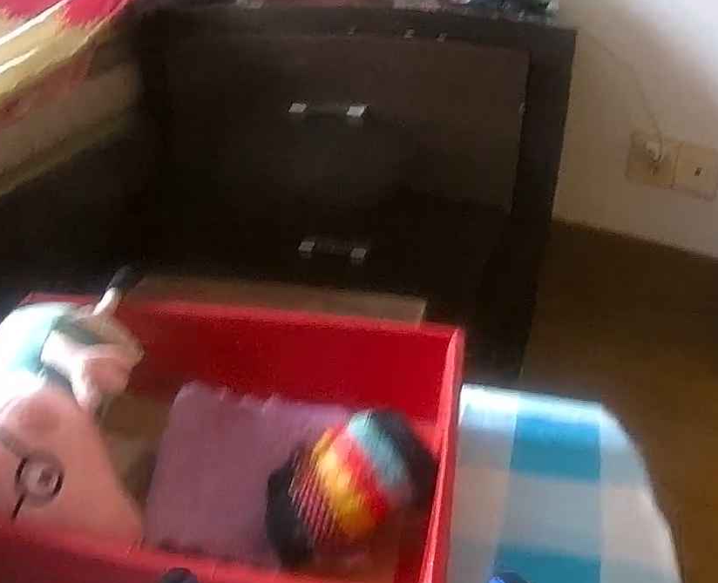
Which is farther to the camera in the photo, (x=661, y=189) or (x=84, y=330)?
(x=661, y=189)

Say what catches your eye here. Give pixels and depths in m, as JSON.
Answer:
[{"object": "pig plush", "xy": [32, 456], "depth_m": 0.241}]

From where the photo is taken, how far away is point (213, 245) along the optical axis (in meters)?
0.901

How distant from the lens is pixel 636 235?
43.61 inches

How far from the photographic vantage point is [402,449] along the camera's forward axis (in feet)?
0.932

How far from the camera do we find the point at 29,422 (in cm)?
24.9

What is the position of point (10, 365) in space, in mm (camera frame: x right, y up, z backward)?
(-172, -30, -287)

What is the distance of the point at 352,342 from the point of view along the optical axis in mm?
366

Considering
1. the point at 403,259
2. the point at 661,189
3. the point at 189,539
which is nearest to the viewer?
the point at 189,539

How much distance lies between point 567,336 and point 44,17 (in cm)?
86.2

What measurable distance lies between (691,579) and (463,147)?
539mm

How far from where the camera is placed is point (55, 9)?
67.2cm

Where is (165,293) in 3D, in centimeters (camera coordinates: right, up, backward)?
(-17.3, 0.2, -57.1)

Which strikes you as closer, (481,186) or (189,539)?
(189,539)

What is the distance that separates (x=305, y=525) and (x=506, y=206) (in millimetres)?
558

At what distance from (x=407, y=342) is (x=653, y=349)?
762mm

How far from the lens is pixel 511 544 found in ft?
0.996

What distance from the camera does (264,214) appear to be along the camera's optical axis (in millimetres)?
857
